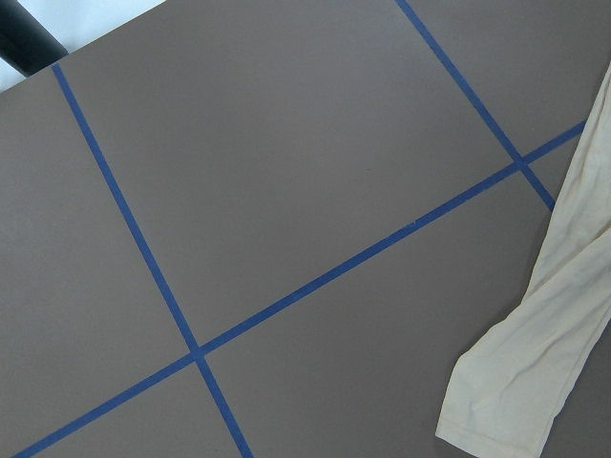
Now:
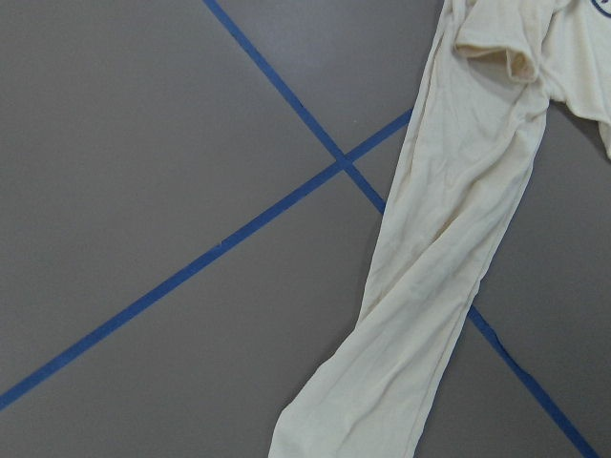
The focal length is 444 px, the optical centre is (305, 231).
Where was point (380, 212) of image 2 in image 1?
[550, 209]
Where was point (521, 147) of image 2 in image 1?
out of view
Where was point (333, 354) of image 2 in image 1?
[504, 319]
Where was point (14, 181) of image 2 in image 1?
[259, 160]
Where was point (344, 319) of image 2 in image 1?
[512, 292]
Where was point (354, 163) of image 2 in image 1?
[530, 165]
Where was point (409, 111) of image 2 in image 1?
[582, 122]
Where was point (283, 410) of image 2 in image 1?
[460, 356]
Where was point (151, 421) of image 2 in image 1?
[358, 350]
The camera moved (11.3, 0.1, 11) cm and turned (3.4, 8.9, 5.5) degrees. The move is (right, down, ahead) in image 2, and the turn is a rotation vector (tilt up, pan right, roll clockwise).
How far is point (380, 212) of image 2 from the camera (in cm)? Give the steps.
In image 1: (550, 209)
Lens distortion: small
Without the rotation = (550, 209) rotated by (-3.4, -8.9, -5.5) degrees = (464, 217)
Disparity in x = 464 - 380 = 84 px
Pixels from centre = 464 - 305 = 159 px
Depth = (focal length × move right - pixels from centre × move ahead) / disparity = (444 × 11.3 - 159 × 11) / 84 = (5017.2 - 1749) / 84 = 3268.2 / 84 = 38.9 cm
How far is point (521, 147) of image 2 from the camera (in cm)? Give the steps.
In image 1: out of view, so can't triangulate
Depth ≈ 41.2 cm
